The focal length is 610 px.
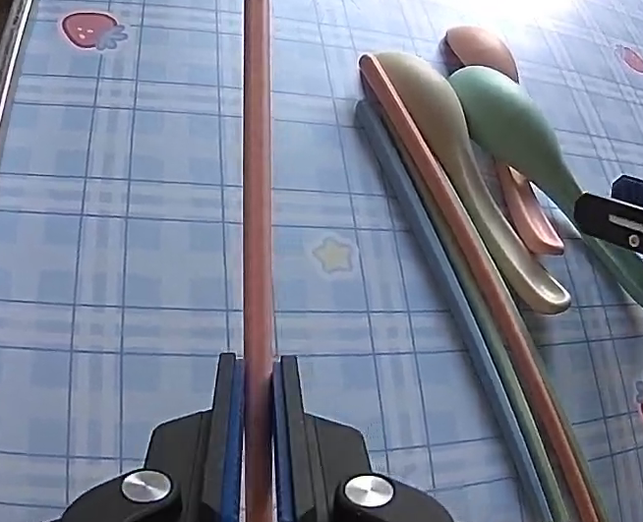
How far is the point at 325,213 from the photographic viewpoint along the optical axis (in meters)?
0.233

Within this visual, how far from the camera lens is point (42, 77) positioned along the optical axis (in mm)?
222

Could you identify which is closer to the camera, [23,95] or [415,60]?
[23,95]

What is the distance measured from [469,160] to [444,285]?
2.36 inches

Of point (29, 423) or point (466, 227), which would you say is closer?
point (29, 423)

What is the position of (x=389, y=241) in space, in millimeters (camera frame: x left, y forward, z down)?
(-27, 236, -7)

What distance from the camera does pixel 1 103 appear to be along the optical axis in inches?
6.51

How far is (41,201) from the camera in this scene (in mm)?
199

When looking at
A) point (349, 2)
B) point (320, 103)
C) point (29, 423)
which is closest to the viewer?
point (29, 423)

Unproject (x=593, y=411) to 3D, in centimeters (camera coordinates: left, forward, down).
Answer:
(-11.4, 23.0, 6.3)

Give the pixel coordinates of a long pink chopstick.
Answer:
(257, 172)

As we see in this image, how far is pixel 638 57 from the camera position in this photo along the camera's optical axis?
37.8cm

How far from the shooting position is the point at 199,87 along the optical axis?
0.243m

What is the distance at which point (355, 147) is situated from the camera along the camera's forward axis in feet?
0.830

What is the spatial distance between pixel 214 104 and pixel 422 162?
3.49 inches

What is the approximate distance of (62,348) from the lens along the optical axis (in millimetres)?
179

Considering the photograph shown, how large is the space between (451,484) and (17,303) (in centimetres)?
15.9

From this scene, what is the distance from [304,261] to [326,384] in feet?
0.151
